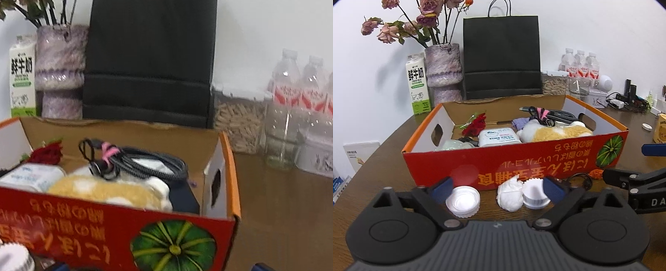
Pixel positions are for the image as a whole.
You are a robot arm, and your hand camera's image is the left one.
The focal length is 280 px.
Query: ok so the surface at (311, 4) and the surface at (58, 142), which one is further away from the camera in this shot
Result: surface at (311, 4)
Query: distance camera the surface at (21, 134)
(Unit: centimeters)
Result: 41.6
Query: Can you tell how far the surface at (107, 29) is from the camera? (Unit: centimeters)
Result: 52.8
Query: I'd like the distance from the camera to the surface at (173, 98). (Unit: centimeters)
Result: 52.9
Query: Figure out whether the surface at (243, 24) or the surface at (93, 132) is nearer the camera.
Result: surface at (93, 132)
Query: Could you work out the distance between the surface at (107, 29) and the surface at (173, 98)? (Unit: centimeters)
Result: 19.7
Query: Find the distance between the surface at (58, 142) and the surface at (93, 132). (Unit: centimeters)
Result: 5.7
